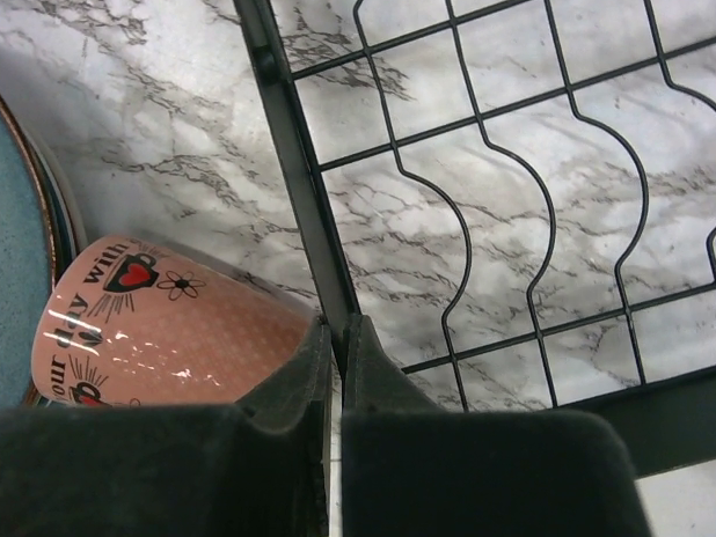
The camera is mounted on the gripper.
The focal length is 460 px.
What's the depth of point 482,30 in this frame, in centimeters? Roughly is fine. Roughly 19 centimeters
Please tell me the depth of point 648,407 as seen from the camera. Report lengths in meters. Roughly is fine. Roughly 0.20 meters
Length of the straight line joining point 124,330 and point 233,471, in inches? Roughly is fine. Roughly 5 inches
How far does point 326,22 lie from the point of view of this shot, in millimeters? Roughly 198 millimeters
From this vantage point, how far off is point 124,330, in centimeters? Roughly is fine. Roughly 16 centimeters
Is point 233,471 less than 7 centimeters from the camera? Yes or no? Yes
